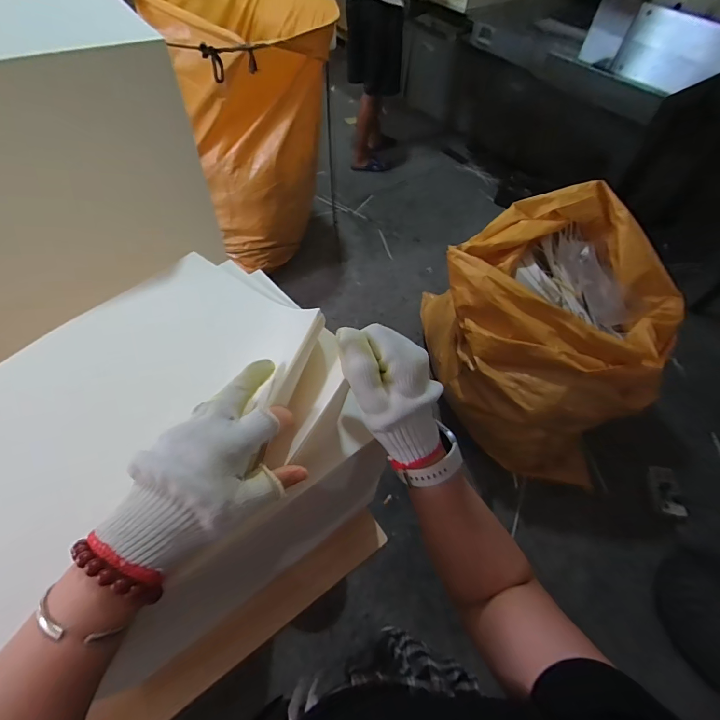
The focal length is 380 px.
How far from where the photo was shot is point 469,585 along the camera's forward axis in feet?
1.151

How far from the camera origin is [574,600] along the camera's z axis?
1156 millimetres

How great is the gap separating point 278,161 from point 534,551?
5.582 ft

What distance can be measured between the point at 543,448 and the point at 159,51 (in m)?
1.394

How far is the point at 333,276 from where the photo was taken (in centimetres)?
191.4

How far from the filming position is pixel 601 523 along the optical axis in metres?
1.253

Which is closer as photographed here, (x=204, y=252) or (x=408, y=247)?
(x=204, y=252)

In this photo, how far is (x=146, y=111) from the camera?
440 mm

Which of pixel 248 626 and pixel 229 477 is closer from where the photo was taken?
pixel 229 477

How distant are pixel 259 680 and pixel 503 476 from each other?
3.137 ft

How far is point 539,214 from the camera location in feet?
4.088

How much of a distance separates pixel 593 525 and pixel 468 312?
822 millimetres

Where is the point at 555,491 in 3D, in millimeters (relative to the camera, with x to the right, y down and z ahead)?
(687, 464, 1339)

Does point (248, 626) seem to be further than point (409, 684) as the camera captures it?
Yes

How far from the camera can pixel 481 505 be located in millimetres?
350

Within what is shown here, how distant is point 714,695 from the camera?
96.0cm

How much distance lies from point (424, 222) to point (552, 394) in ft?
4.406

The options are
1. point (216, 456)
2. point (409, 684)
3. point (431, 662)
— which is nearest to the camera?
point (216, 456)

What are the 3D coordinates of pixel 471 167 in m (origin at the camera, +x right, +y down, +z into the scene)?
(0.677, -1.165, 2.306)

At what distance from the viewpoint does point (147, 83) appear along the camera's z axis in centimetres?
42.2

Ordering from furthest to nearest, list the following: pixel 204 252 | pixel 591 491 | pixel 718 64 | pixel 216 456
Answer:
1. pixel 718 64
2. pixel 591 491
3. pixel 204 252
4. pixel 216 456

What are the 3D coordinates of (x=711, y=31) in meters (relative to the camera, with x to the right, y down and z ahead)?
(1.357, -1.269, 1.472)

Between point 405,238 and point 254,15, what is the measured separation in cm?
113.8
